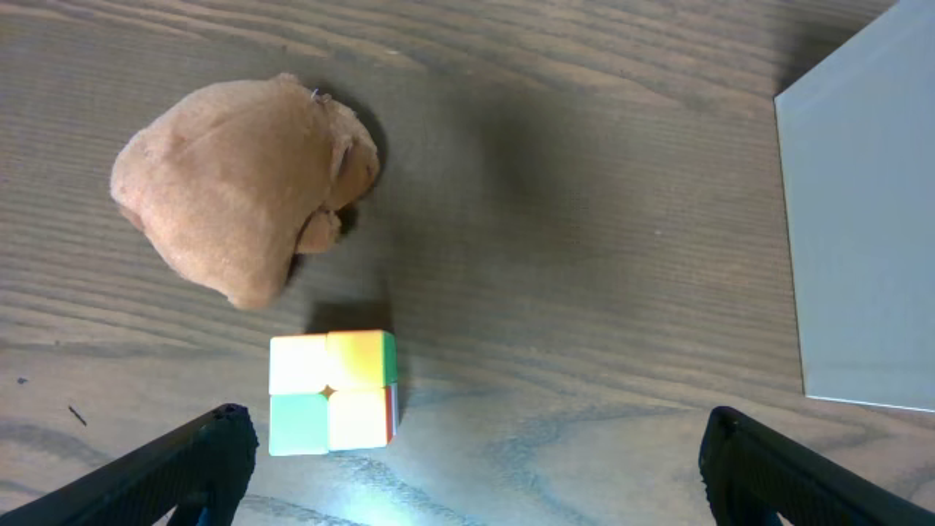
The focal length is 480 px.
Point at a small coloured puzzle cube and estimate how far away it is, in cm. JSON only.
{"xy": [332, 370], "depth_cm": 20.3}
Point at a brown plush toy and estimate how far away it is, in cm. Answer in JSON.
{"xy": [238, 174], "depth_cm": 18.6}
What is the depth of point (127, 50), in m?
0.280
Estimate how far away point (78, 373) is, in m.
0.245
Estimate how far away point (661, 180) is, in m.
0.283
